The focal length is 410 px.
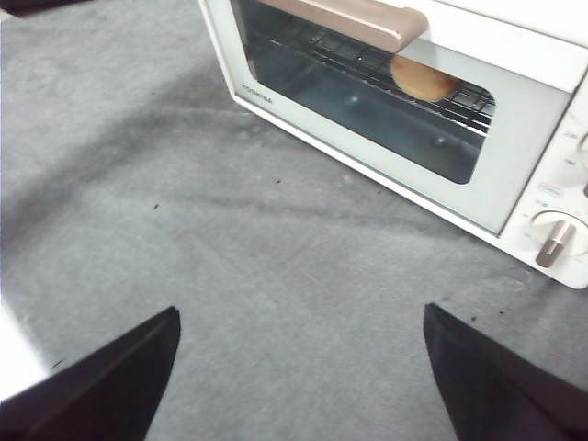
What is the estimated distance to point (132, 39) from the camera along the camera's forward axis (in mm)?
574

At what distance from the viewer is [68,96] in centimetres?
52.4

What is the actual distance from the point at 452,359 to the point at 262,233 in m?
0.291

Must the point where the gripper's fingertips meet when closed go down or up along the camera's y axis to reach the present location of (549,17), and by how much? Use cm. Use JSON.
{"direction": "up", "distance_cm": 11.7}

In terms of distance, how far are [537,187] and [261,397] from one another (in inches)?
9.26

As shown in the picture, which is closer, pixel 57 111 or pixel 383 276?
pixel 383 276

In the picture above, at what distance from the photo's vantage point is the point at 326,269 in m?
0.356

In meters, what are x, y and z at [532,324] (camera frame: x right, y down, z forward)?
(0.172, 0.079, 0.311)

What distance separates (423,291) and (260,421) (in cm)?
15.8

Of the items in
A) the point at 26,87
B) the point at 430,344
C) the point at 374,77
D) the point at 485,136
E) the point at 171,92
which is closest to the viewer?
the point at 430,344

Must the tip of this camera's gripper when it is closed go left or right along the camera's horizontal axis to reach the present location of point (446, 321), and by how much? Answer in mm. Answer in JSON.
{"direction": "right", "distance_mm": 37}

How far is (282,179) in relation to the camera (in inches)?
16.29

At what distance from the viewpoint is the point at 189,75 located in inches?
20.36

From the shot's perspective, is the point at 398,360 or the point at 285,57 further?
the point at 285,57

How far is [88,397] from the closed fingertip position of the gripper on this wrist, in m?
0.061

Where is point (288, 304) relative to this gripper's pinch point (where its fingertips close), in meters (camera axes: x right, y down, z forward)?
(-0.012, 0.041, 0.220)

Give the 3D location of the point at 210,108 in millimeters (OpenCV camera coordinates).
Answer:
(-105, -128, 480)

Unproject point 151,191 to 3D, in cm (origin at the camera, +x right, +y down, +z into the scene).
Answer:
(-15.4, -2.8, 42.5)

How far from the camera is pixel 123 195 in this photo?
0.427 meters

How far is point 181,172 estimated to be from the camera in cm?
43.4

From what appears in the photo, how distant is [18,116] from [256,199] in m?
0.345

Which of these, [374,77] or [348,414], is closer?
[348,414]

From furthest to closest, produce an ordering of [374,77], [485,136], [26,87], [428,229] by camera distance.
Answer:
1. [26,87]
2. [374,77]
3. [428,229]
4. [485,136]

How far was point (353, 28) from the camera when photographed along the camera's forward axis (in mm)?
234

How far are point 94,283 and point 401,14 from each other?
331 mm

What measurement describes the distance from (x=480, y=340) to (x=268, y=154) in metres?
0.357

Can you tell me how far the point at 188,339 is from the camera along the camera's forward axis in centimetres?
33.8
